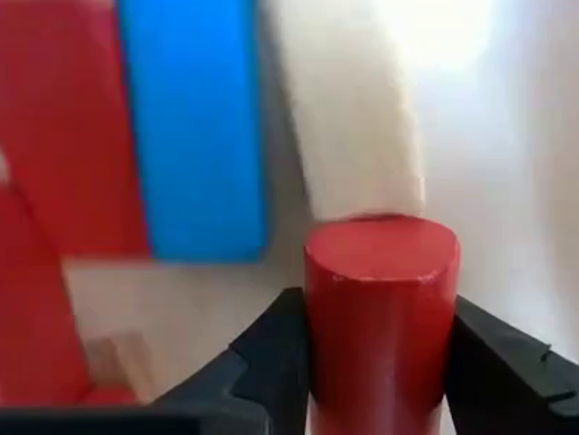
Looking at this photo, what's the depth of the tan block at (348, 129)? Use centimeters. Use a full sentence.

In this image, the depth of the tan block at (348, 129) is roughly 9.8 cm.

Guess how far the red block at (380, 329) is from the lens. Use centimeters. Use a full sentence.

Along the camera's viewing axis, the red block at (380, 329) is 7.7 cm out.

Report the depth value at the spot at pixel (120, 49). Use centimeters. Use a full sentence.

The distance from the camera to the spot at pixel (120, 49) comes out to 9.3 cm.

Which one's further back, the spot at pixel (143, 325) or the spot at pixel (185, 243)? Use a full sentence.

Of the spot at pixel (143, 325) and the spot at pixel (185, 243), the more remote from the camera is the spot at pixel (143, 325).

Would you say the spot at pixel (255, 159) sits under 20 cm away from the camera?

Yes

